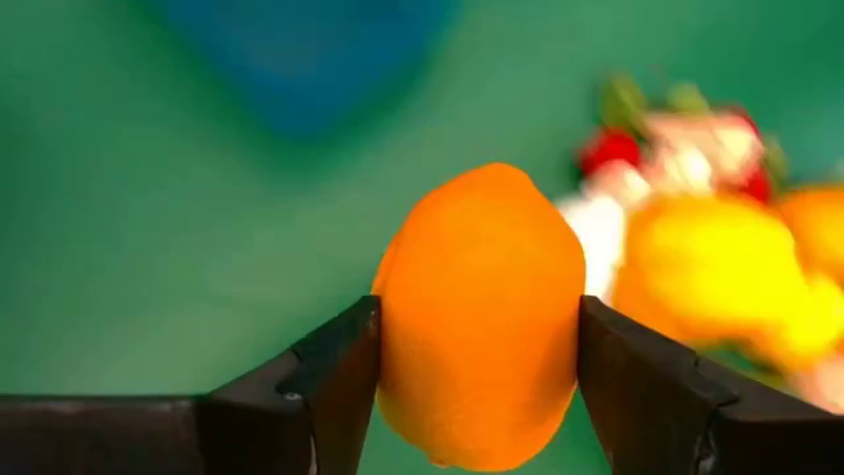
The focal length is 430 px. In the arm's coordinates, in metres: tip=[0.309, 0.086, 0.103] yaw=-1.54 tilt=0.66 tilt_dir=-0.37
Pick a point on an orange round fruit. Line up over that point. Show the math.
Orange round fruit: at (478, 314)
Going straight down, the gripper lands at: (465, 316)
Offset right in the image ≈ -0.005 m (as if seen from straight overhead; perspective puts the point's pixel right of the landing spot)
Offset up in the image ≈ -0.002 m
Image right, in the arm's axes = (cos(yaw), sin(yaw)) = (cos(-1.54), sin(-1.54)) = (0.031, -1.000)
Image up, in the arm's axes = (-sin(yaw), cos(yaw)) = (1.000, 0.031)
Move = offset right × image right + offset up × image up = -0.005 × (0.031, -1.000) + (-0.002) × (1.000, 0.031) = (-0.002, 0.005) m
New position = tip + move = (0.309, 0.086) + (-0.002, 0.005) = (0.307, 0.091) m
Length of the move = √((-0.002)² + 0.005²) = 0.005 m
Lined up to begin with (within 0.02 m)? 0.005 < 0.02, so yes
